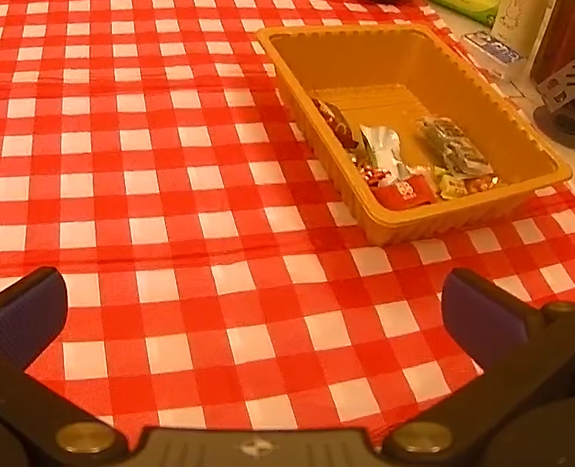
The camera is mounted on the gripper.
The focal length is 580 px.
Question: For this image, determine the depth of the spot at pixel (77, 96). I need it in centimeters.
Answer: 53

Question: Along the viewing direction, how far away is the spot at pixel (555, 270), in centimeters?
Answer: 47

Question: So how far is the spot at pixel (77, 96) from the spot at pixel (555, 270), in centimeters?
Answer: 48

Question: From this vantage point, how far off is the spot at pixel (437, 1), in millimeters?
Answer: 827

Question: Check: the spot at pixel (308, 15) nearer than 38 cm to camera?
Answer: no

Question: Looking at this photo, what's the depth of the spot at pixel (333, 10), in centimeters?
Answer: 74

